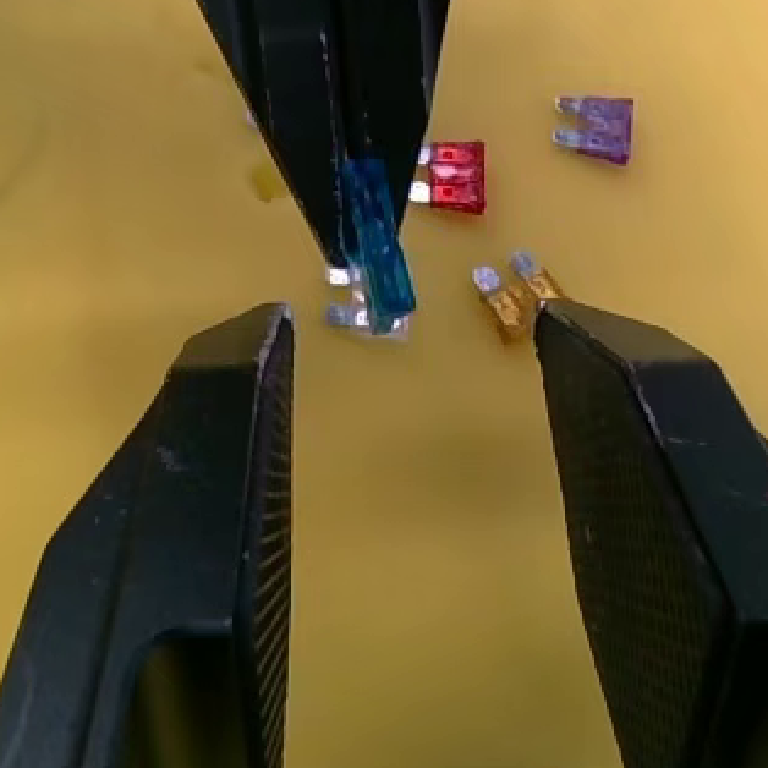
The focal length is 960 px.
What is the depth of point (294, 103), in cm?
10.5
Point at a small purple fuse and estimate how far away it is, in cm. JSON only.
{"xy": [605, 121], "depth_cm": 24.1}
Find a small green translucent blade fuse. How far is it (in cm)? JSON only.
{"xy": [387, 282], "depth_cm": 11.1}
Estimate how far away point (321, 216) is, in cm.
10.7
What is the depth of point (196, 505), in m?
0.066
